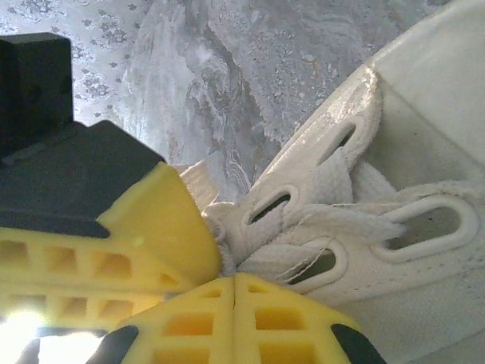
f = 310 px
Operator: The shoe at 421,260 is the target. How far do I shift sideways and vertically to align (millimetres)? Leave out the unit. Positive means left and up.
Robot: -42, 24
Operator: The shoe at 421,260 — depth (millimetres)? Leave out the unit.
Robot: 70
